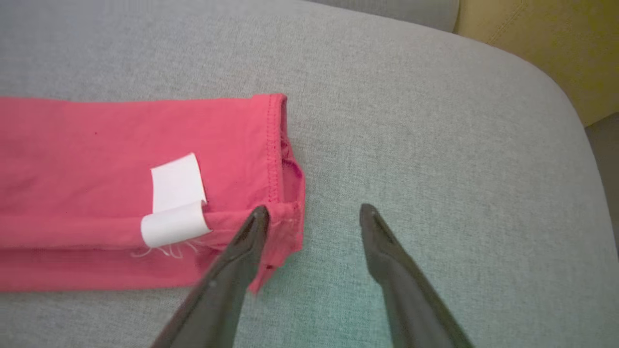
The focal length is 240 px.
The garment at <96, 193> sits 5.1 inches from the camera.
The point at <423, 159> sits 6.9 inches from the camera.
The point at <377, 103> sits 7.4 inches from the camera.
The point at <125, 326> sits 4.9 inches from the camera.
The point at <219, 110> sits 6.2 inches from the camera.
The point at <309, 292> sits 5.5 inches from the camera.
